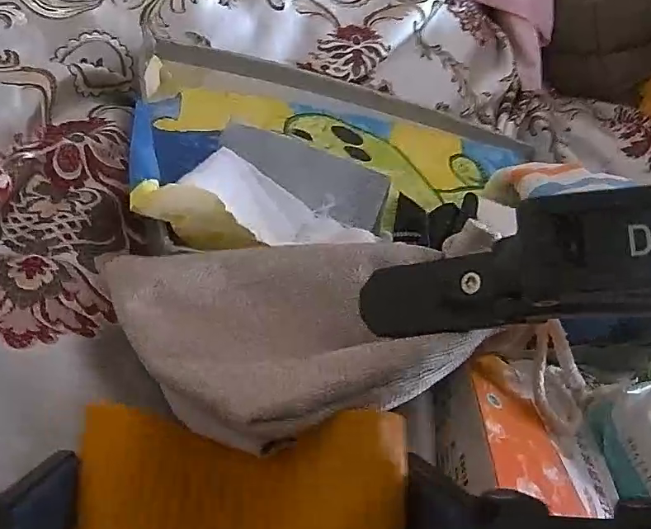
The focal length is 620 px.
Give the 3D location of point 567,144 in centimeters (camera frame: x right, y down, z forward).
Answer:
(27.7, -13.9, 65.8)

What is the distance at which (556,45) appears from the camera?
763 millimetres

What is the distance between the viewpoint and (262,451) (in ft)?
0.416

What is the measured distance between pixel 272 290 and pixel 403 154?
1.087 ft

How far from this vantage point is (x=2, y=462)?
0.441ft

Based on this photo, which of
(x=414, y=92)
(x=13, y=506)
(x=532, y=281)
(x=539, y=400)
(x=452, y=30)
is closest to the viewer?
(x=13, y=506)

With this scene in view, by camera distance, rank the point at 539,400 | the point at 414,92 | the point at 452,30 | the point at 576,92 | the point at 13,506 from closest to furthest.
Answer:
the point at 13,506 → the point at 539,400 → the point at 414,92 → the point at 452,30 → the point at 576,92

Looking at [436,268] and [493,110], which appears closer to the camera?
[436,268]

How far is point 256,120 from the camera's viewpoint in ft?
1.349

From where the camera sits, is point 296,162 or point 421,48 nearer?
point 296,162

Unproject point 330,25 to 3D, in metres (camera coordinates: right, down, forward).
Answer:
(0.009, -0.211, 0.521)

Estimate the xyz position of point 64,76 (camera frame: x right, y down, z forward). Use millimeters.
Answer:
(-152, -116, 335)

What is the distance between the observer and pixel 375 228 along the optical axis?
1.015ft

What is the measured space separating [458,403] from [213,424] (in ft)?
0.306

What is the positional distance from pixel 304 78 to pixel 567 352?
30.2 cm

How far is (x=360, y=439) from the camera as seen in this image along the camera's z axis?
12.7 centimetres

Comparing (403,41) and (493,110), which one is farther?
(493,110)

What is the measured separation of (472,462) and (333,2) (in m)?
0.480

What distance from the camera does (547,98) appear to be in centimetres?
74.5

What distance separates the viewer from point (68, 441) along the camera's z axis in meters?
0.152

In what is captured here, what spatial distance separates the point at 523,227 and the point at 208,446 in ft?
0.262

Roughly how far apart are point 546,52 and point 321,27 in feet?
1.335

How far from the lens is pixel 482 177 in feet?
1.615
